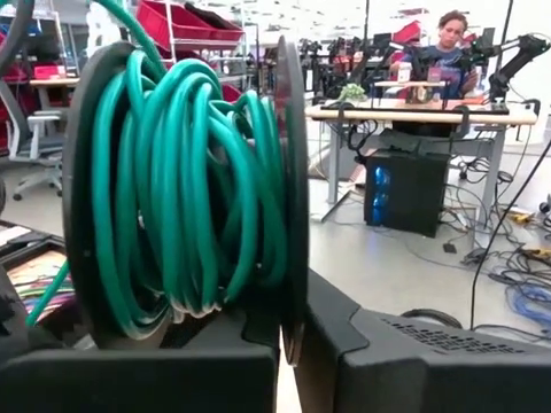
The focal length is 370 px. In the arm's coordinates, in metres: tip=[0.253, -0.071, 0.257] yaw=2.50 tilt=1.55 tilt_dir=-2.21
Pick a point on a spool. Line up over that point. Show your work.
Spool: pixel (106, 63)
Where the gripper would land: (283, 271)
Error right in the image ≈ -0.038 m
Error up in the image ≈ 0.003 m
Image right, in the arm's axes = (cos(yaw), sin(yaw)) = (cos(2.50), sin(2.50)) = (-0.801, 0.598)
Image up, in the arm's axes = (-sin(yaw), cos(yaw)) = (-0.598, -0.801)
Move = error right × image right + error up × image up = -0.038 × (-0.801, 0.598) + 0.003 × (-0.598, -0.801) = (0.029, -0.025) m
Goal = tip + move = (0.253, -0.071) + (0.029, -0.025) = (0.282, -0.096) m
Length of the move = √(0.029² + (-0.025)²) = 0.038 m
Lined up before moving (within 0.02 m)? 0.038 ≥ 0.02, so no
